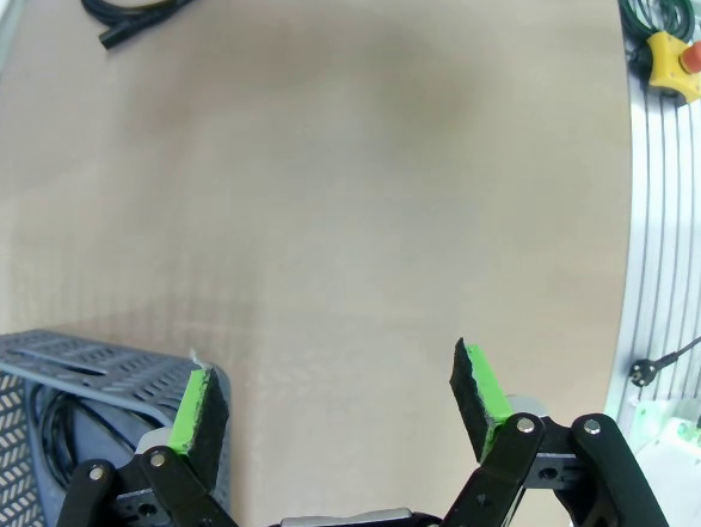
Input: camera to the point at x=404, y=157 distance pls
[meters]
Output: Roughly 0.310 meters from the viewpoint.
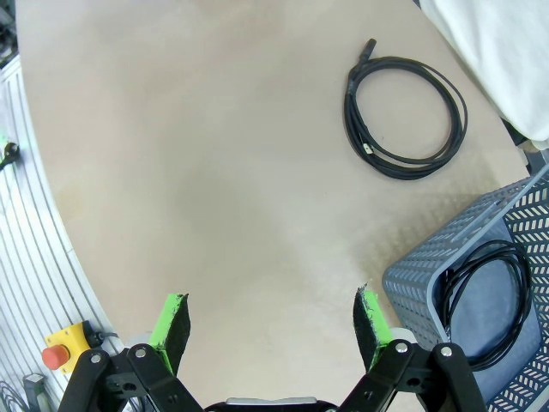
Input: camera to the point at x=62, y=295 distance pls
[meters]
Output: Roughly 0.454 meters from the viewpoint.
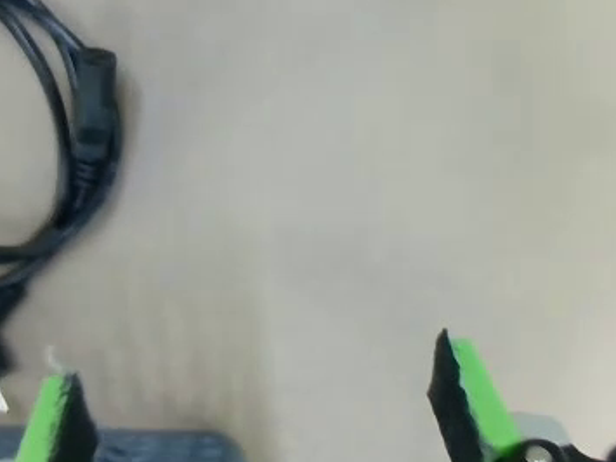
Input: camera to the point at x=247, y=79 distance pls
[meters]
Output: Roughly 0.272 meters from the viewpoint.
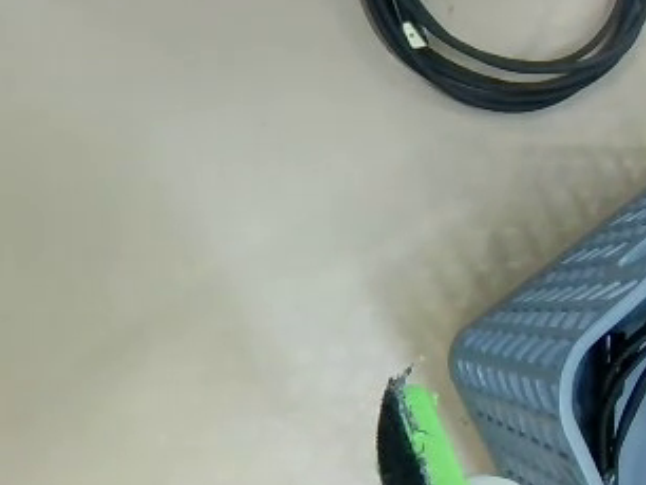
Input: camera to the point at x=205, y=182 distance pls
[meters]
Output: Roughly 0.332 meters from the viewpoint.
